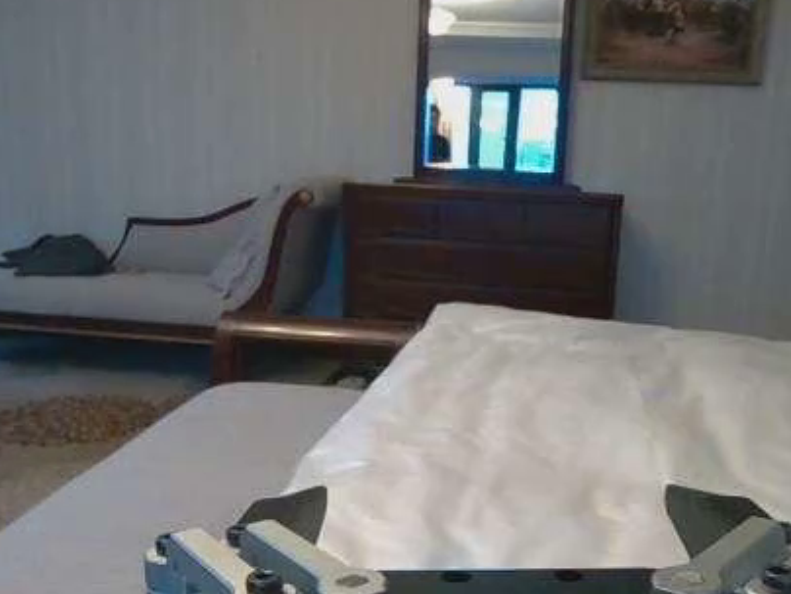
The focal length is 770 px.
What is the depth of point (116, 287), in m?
3.17
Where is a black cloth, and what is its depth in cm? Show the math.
Position in the image: (57, 255)
Edges: (2, 254), (102, 254)
Apparent size = 102 − 2 = 100 px
True size ≈ 47.0 cm
Depth = focal length × true size ÷ apparent size = 770 × 47.0 ÷ 100 = 361.9 cm
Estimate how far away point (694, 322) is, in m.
3.59
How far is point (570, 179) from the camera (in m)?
3.52
